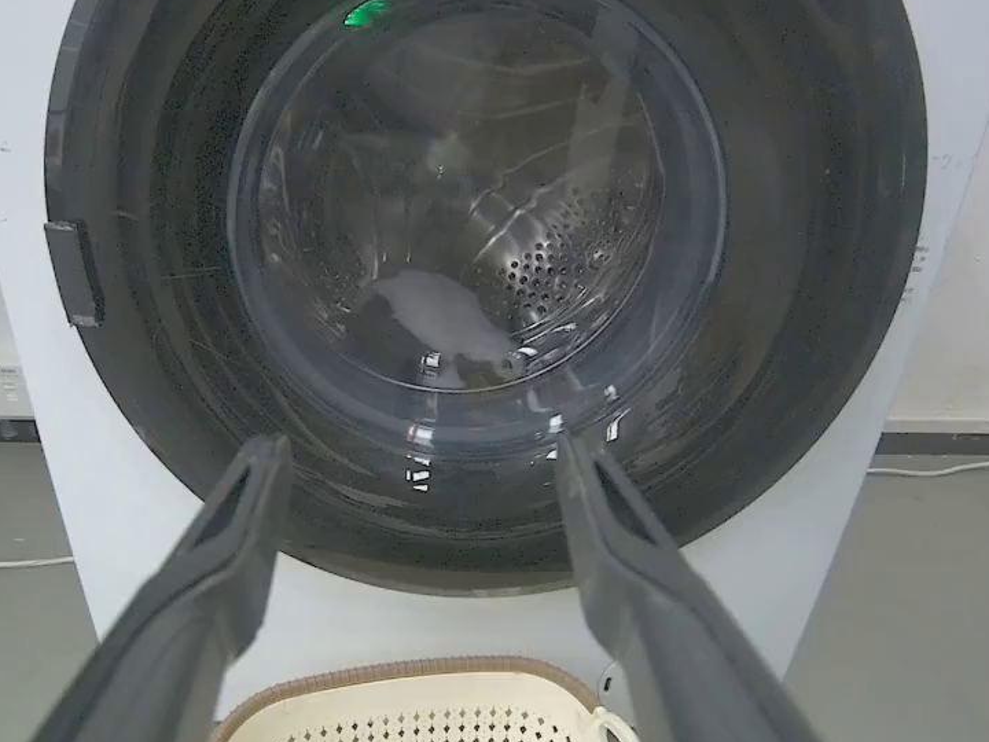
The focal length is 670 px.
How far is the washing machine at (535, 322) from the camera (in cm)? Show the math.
Real size ≈ 60.1 cm
Endpoints: (13, 322), (918, 322)
Size in pixels = 918 − 13 = 905 px
Depth = focal length × real size / size in pixels = 670 × 60.1 / 905 = 44.5 cm
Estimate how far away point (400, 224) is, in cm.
45.3
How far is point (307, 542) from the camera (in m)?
0.473
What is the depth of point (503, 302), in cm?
48.0
